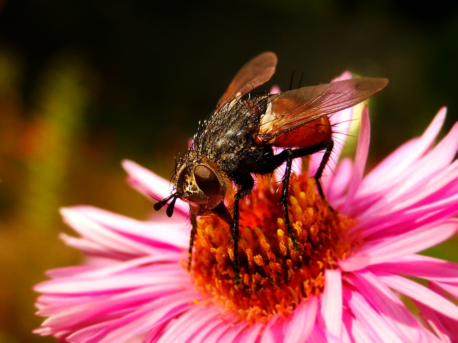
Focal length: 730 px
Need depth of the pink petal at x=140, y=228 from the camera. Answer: I'd estimate 2 inches.
